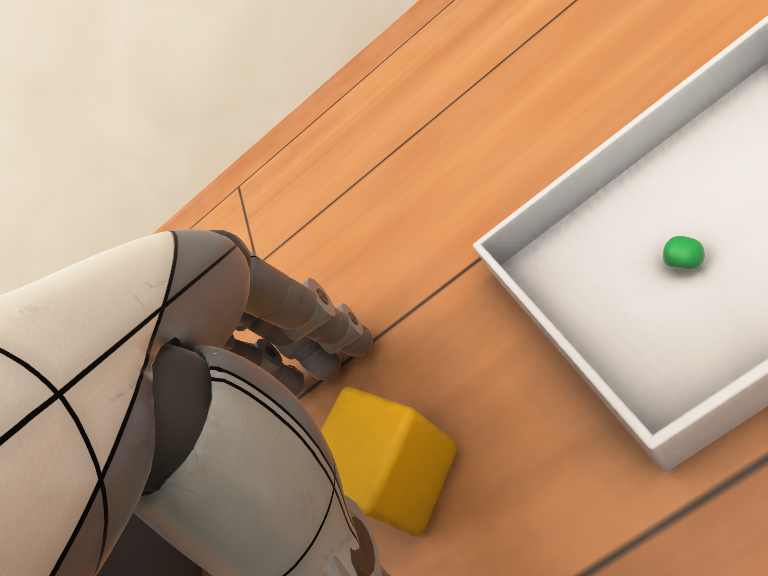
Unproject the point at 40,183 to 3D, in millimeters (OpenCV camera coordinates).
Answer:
(-1014, -308, 1490)

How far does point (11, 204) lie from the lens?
59.00 inches

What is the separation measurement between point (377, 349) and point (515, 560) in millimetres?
103

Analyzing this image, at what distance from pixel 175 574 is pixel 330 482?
5.75 inches

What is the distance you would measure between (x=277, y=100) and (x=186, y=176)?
37.9 cm

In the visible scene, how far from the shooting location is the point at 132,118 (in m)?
1.468

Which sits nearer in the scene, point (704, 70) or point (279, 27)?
point (704, 70)

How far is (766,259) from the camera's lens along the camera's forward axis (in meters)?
0.152

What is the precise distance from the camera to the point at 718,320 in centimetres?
15.0

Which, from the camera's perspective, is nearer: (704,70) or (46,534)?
(46,534)

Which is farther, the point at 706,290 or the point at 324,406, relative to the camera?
the point at 324,406

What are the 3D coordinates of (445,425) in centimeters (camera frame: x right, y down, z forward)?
(2.3, 5.0, 18.5)

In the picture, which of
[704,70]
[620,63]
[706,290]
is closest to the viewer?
[706,290]

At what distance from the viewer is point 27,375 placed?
60mm

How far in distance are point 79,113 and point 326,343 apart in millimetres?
1563

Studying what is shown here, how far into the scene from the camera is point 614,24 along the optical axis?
261mm

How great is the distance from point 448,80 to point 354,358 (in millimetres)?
197

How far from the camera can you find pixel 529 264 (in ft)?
0.660

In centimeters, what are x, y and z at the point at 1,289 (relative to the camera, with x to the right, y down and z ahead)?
(-123.9, 0.5, 163.6)

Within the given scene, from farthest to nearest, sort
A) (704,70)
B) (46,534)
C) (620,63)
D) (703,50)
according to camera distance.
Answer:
(620,63) > (703,50) > (704,70) > (46,534)

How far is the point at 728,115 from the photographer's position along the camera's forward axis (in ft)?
0.617

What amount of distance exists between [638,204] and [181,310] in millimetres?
167

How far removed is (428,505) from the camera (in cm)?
16.6
